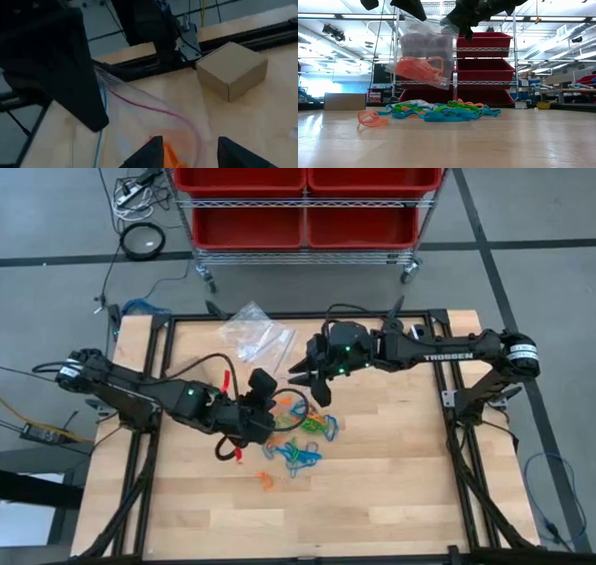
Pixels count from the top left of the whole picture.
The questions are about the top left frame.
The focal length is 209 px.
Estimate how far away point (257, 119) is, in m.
0.386
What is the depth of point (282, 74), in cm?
44.5
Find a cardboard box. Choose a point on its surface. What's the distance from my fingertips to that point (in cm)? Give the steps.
Where the fingertips would meet: at (188, 145), depth ≈ 10.9 cm
Cardboard box: at (230, 70), depth ≈ 41.7 cm
Ahead = object depth - fingertip depth = 41.7 - 10.9 = 30.8 cm
Right of the fingertips ≈ 11.5 cm
Down from the fingertips ≈ -9.8 cm
Distance = √(ahead² + right² + down²) = √(30.8² + 11.5² + (-9.8)²) = 34.3 cm
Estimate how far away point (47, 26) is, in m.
0.126
